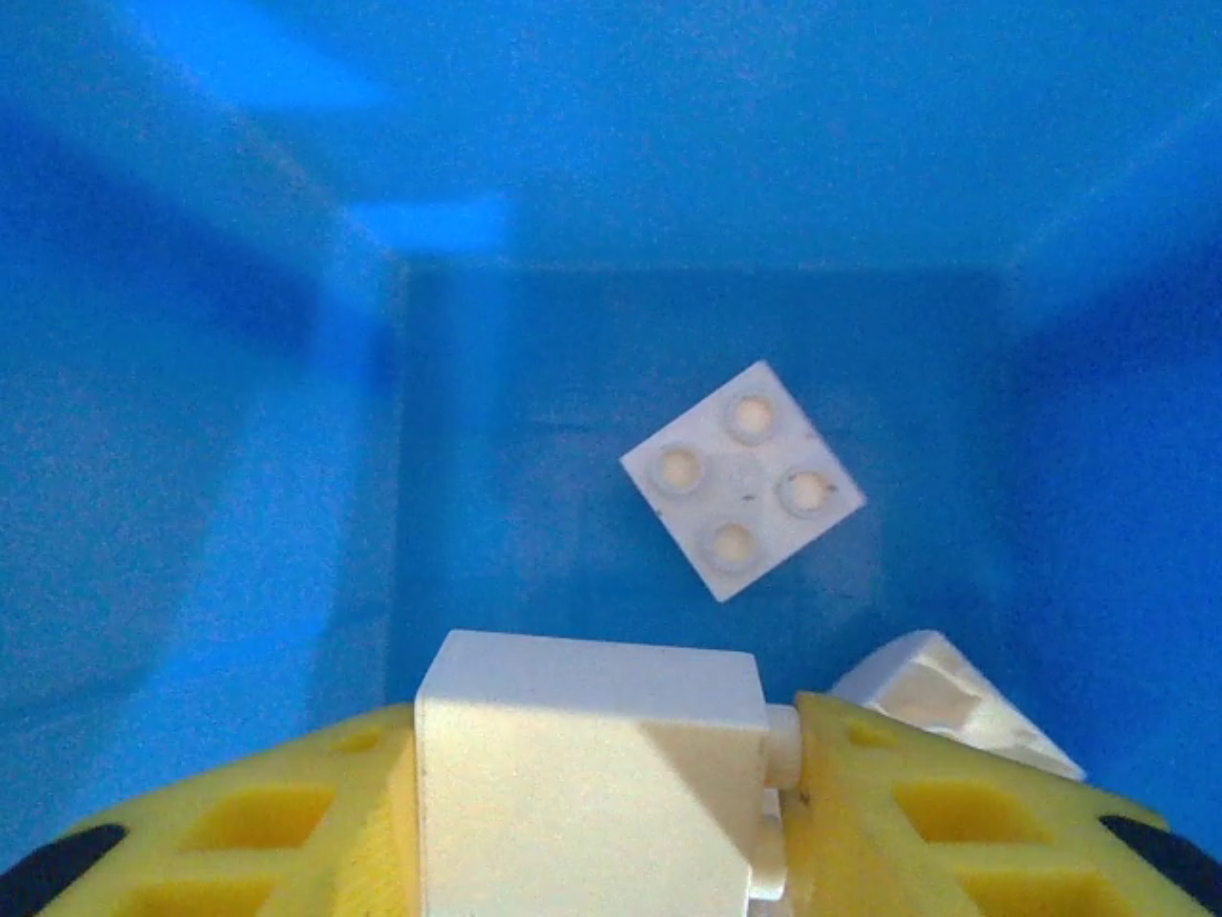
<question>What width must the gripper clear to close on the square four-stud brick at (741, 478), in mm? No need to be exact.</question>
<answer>32 mm</answer>
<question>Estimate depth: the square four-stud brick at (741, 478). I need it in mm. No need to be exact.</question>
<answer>133 mm</answer>
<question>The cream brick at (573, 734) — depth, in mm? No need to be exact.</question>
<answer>78 mm</answer>
